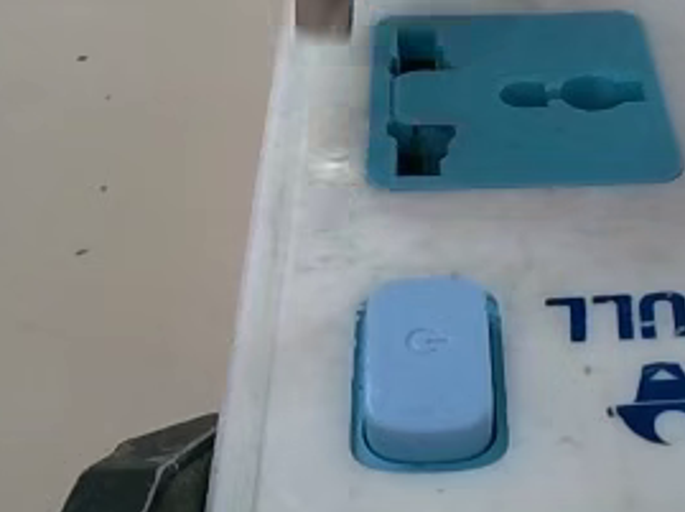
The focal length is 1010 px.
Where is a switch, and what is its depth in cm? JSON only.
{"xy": [423, 368], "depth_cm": 7.9}
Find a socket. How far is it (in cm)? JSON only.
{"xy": [528, 100], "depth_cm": 10.9}
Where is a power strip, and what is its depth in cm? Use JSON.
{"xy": [533, 289], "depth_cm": 8.8}
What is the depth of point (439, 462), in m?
0.08
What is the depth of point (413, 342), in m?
0.08
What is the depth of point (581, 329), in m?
0.09
